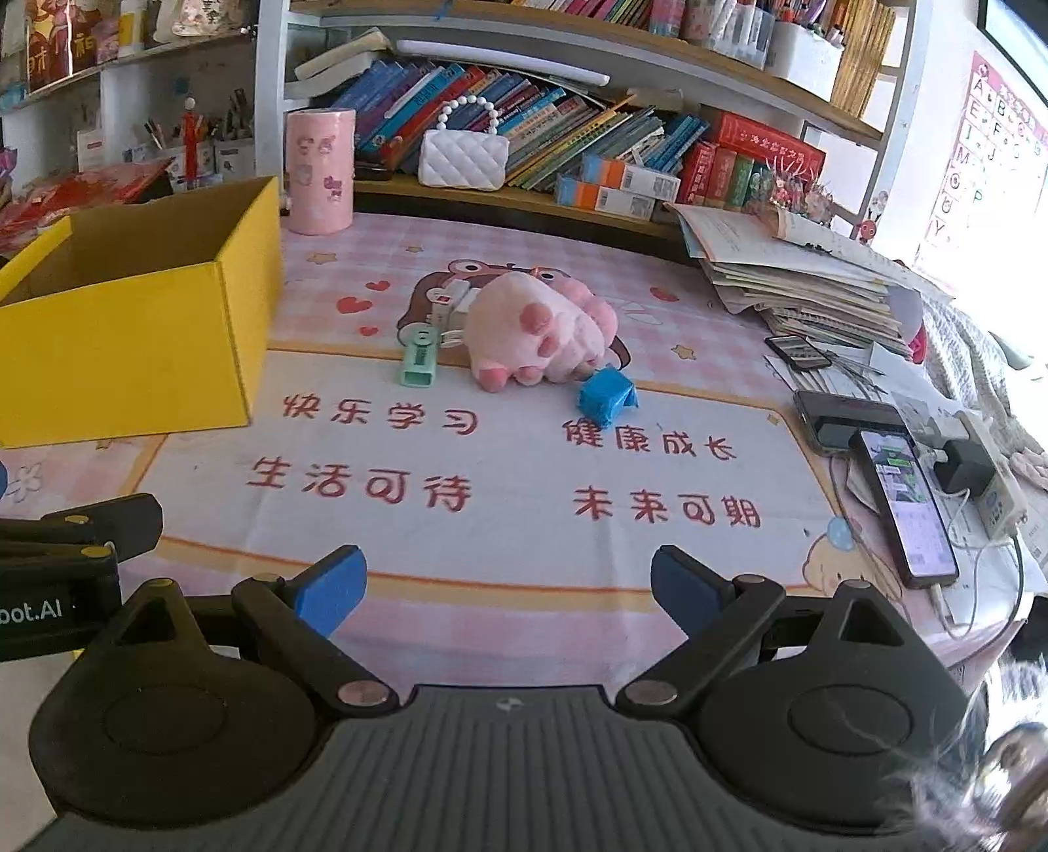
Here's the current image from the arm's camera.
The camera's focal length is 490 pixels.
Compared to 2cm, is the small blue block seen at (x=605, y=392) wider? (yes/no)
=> yes
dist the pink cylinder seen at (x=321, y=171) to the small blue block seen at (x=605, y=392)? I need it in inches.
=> Straight line: 17.8in.
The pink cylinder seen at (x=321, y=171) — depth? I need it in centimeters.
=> Its depth is about 51.3cm.
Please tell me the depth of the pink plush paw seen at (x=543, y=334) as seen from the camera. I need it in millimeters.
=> 333mm from the camera.
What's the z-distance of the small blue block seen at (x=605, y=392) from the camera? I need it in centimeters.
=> Approximately 35.1cm.
